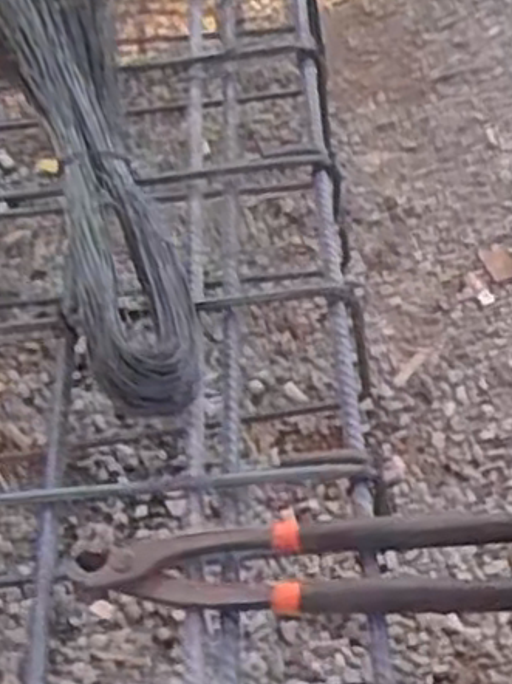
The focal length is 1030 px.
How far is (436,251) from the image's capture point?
906 millimetres

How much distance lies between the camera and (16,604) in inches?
28.88

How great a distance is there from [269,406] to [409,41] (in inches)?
18.45

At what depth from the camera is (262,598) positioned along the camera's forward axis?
0.476 metres

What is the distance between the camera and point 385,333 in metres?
0.850

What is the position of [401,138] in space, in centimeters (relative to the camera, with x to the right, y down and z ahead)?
(14.0, -19.5, 100.0)

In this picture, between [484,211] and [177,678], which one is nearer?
[177,678]

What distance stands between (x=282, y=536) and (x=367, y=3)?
31.55 inches

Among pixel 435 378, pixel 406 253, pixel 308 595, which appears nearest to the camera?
pixel 308 595

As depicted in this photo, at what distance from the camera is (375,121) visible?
1.019 m

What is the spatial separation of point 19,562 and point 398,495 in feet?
0.928

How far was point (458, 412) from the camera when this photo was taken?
79.4 centimetres

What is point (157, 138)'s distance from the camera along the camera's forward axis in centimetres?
102.9

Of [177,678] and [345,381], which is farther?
[345,381]

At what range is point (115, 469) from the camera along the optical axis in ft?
2.607

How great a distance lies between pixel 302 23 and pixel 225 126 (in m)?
0.191

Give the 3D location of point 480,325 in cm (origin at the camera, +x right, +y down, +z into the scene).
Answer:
(18.5, -1.3, 84.7)

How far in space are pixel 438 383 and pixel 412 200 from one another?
0.686ft

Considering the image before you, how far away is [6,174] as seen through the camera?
1.000 m

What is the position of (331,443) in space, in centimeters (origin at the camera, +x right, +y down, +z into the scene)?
(5.9, 8.0, 80.3)

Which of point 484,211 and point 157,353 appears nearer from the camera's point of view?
point 157,353

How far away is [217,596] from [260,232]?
0.497 m

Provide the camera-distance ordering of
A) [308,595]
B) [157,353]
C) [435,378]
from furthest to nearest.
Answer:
[435,378]
[157,353]
[308,595]
